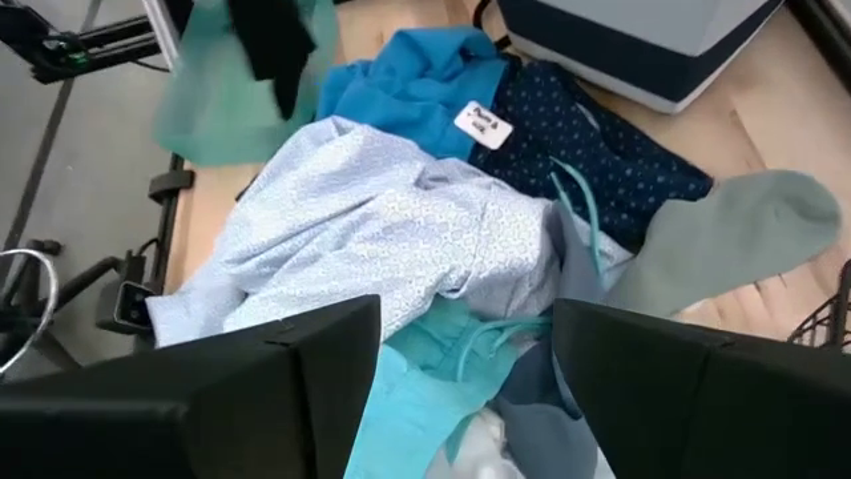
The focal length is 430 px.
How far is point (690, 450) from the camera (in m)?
0.065
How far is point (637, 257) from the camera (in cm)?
35.8
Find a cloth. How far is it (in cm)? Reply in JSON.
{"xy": [273, 48], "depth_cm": 39.0}
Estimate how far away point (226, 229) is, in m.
0.362
